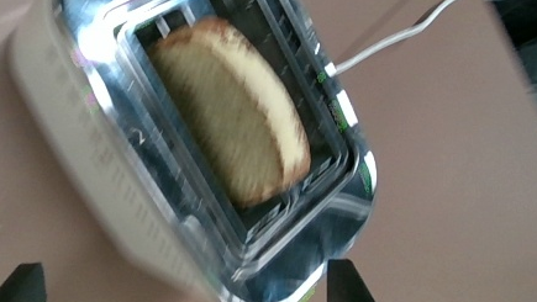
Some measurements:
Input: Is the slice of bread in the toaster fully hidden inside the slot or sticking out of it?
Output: Sticking out of the slot
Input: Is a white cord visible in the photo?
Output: Yes, a white cord is visible near the top.
Input: How far must the fingertips go to be at the bread at pixel (232, 111)? (Unit: centimetres) Roughly is fine.
Output: 11
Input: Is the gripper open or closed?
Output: The gripper is open.
